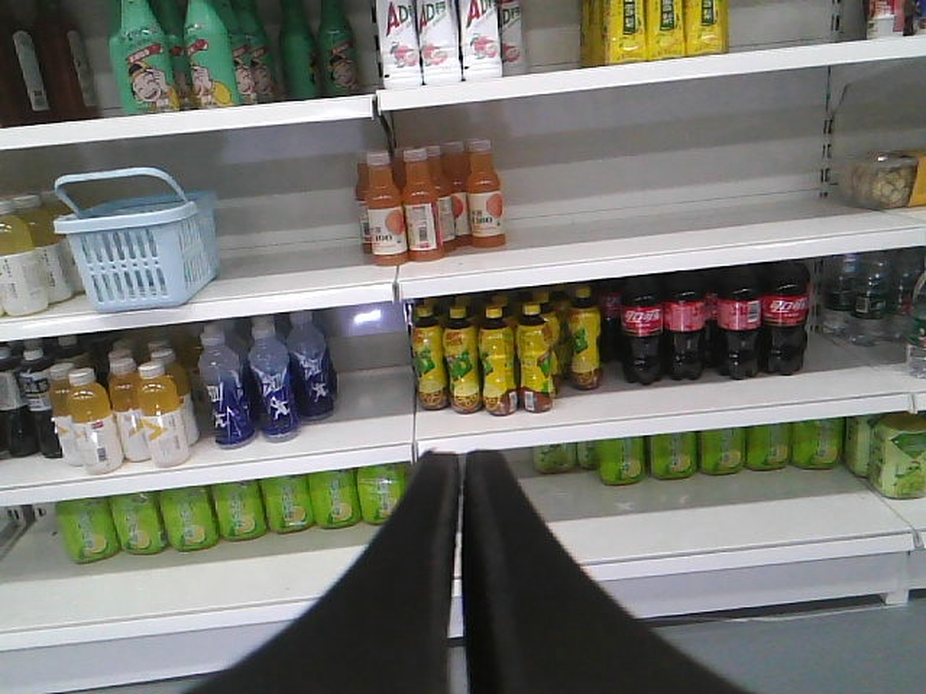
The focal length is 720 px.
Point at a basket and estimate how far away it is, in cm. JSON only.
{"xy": [136, 247], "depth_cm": 110.3}
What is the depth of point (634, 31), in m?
1.16
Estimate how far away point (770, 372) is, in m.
1.21
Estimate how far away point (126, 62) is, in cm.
107.3
